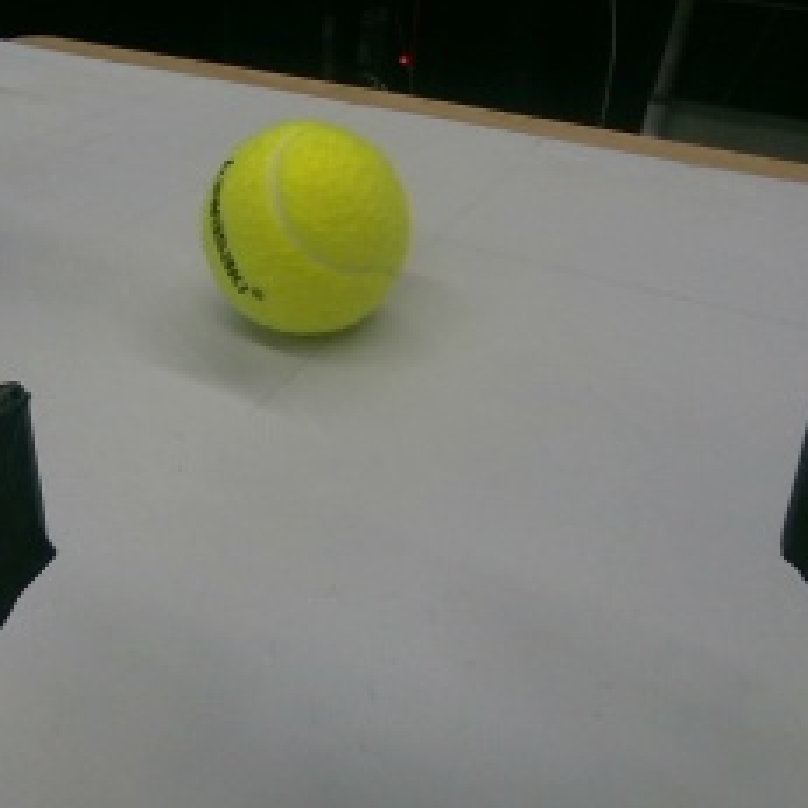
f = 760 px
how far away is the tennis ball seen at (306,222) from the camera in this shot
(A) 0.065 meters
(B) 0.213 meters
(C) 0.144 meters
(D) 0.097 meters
(B) 0.213 meters

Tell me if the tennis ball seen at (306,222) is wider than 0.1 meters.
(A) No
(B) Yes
(A) No

